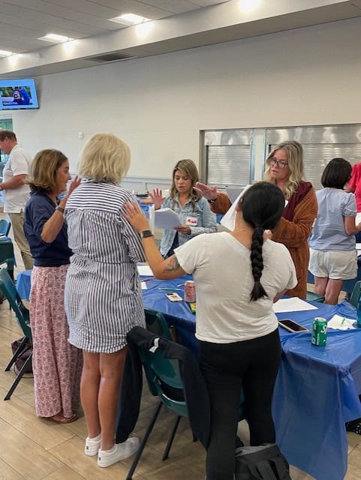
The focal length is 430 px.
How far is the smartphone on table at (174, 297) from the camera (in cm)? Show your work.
Edges: (165, 295), (182, 300)
Physical span: about 9.9 cm
Span in pixels = sqrt((182 - 165)^2 + (300 - 295)^2) = 18 px
Depth = focal length * physical span / span in pixels = 430 * 9.9 / 18 = 236.5 cm
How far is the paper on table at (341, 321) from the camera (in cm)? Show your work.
Edges: (327, 323), (355, 327)
Physical span: about 13.4 cm
Span in pixels = sqrt((355 - 327)^2 + (327 - 323)^2) = 28 px
Depth = focal length * physical span / span in pixels = 430 * 13.4 / 28 = 205.8 cm
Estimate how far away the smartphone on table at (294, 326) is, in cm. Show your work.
Edges: (278, 321), (307, 330)
Physical span: about 13.7 cm
Span in pixels = sqrt((307 - 278)^2 + (330 - 321)^2) = 30 px
Depth = focal length * physical span / span in pixels = 430 * 13.7 / 30 = 196.4 cm
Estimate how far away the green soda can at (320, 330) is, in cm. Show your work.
Edges: (320, 317), (318, 346)
Physical span: about 12.2 cm
Span in pixels = sqrt((320 - 318)^2 + (346 - 317)^2) = 29 px
Depth = focal length * physical span / span in pixels = 430 * 12.2 / 29 = 180.9 cm
